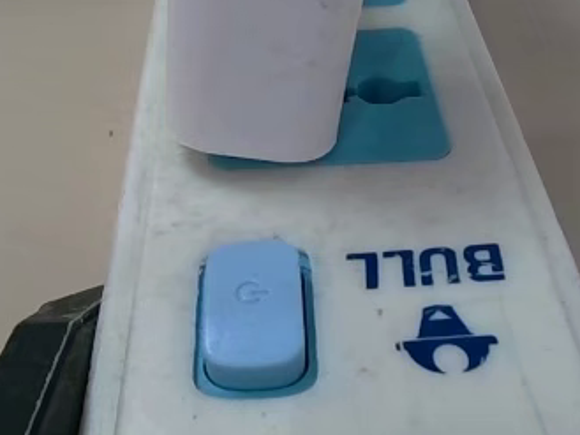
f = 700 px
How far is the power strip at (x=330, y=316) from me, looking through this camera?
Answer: 7.4 centimetres
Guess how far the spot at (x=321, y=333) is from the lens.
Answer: 7.3 centimetres
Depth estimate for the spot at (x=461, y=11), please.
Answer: 11.9 centimetres
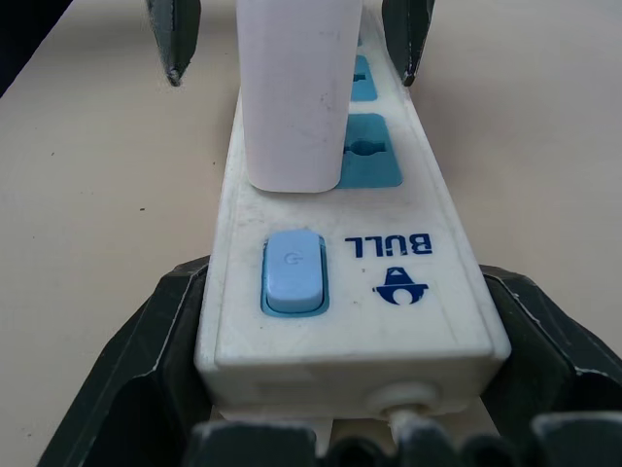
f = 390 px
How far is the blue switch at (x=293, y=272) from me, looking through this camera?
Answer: 7.2 centimetres
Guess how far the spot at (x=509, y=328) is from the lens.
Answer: 6.9 centimetres
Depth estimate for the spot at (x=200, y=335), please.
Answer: 6.7 centimetres
